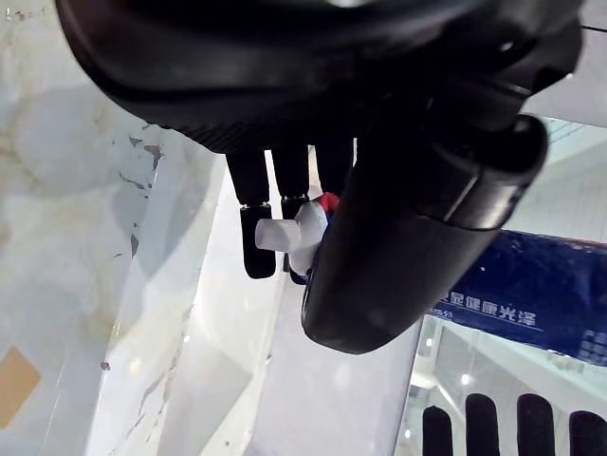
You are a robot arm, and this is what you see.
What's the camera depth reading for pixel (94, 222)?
Roughly 0.130 meters from the viewpoint.
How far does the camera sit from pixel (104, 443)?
I'd estimate 0.146 meters.
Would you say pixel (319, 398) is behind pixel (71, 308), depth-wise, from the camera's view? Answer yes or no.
Yes
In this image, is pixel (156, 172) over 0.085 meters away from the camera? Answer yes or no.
Yes
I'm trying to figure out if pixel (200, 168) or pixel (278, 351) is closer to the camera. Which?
Pixel (200, 168), it seems.
